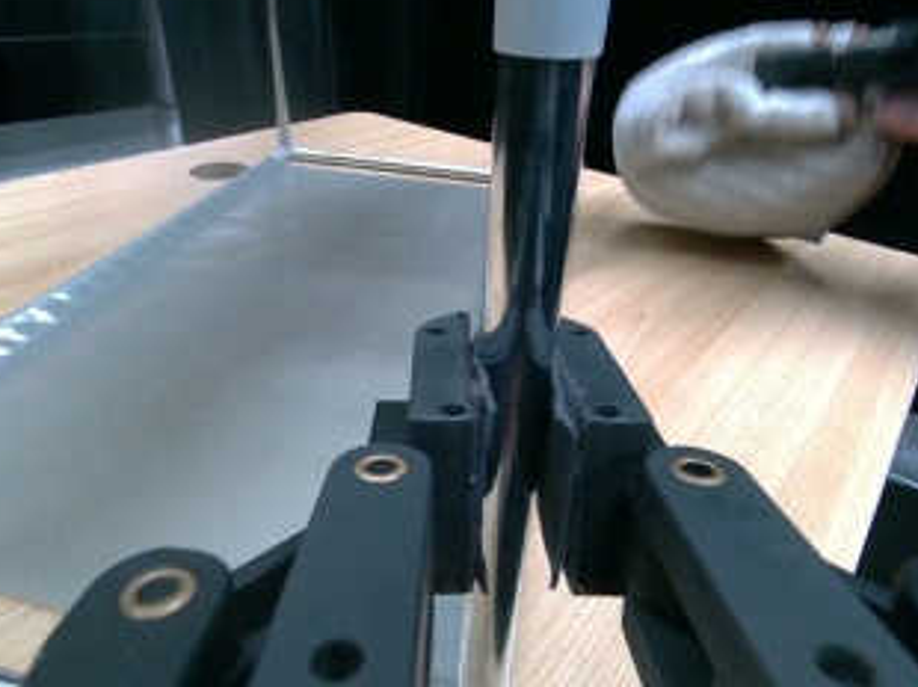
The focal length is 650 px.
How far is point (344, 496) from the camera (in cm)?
6.6
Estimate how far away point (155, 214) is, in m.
0.466
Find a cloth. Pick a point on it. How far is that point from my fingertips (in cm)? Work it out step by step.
Where the fingertips would meet: pixel (494, 375), depth ≈ 11.4 cm
Cloth: pixel (753, 161), depth ≈ 38.4 cm
Forward = object depth - fingertip depth = 38.4 - 11.4 = 27.0 cm
Right of the fingertips ≈ 17.9 cm
Down from the fingertips ≈ -11.0 cm
Total distance = √(forward² + right² + down²) = √(27.0² + 17.9² + (-11.0)²) = 34.2 cm
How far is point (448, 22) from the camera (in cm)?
149.0
